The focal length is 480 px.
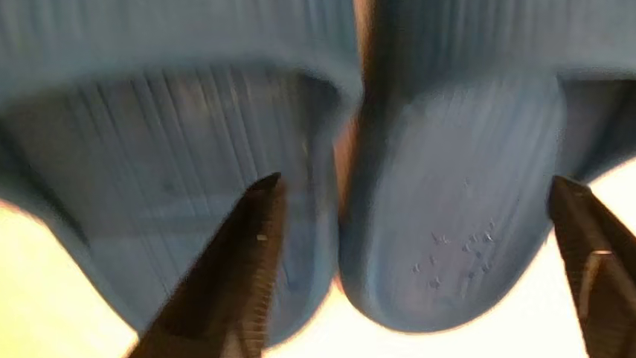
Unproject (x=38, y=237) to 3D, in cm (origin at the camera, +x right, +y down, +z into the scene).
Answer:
(-11.4, 2.5, 20.7)

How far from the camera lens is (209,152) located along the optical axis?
0.16m

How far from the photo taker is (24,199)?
0.531 feet

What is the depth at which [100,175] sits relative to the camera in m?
0.16

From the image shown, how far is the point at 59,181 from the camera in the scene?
167 millimetres

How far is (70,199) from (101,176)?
1.9 centimetres

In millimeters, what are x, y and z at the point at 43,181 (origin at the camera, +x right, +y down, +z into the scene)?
(-90, 1, 168)

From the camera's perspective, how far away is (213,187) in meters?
0.17

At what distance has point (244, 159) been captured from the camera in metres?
0.16

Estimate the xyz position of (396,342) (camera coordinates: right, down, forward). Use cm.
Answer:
(4.6, 9.7, 27.2)

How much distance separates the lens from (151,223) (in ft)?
0.58

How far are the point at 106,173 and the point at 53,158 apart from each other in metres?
0.02

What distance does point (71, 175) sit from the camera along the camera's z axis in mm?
164

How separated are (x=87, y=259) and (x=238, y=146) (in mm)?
80

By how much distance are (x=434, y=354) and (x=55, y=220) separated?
219 millimetres

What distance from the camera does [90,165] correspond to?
0.16 m
